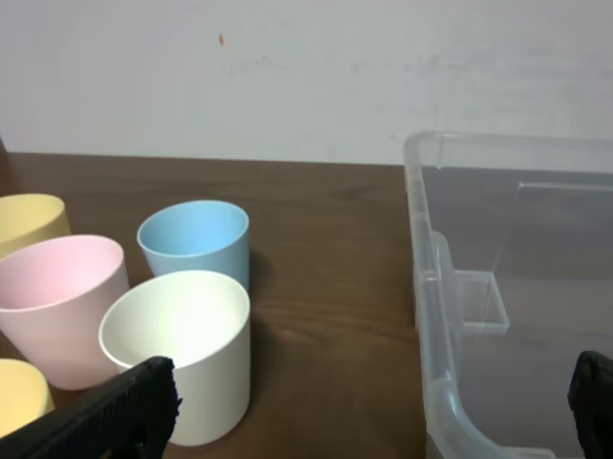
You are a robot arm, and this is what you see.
my fingertips and the yellow bowl at x=0, y=386: how far apart, in centimeters? Round it. Digits only.
21
Where is the container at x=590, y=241 left-right relative to the gripper fingers, and how far, in centimeters? Round it. Digits only. Count right as positive.
20
Along the approach axis only, how far from the fingertips to the container, in centimeters? Round it. Digits only.
26
